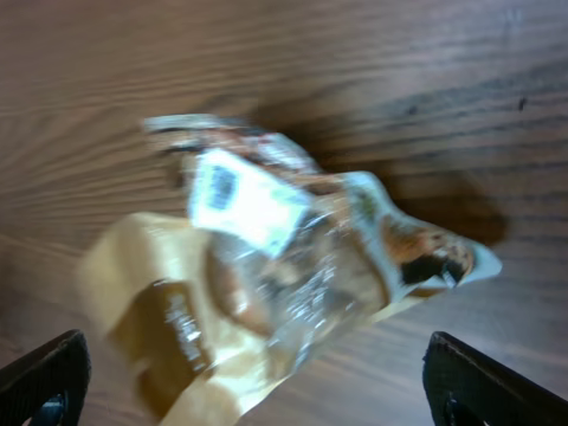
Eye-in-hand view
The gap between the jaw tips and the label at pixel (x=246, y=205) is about 8.5 cm.
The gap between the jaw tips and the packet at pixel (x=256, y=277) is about 9.1 cm.
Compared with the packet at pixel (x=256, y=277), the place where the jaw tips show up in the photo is lower.
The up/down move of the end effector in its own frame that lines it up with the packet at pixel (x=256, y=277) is 3.5 cm down.
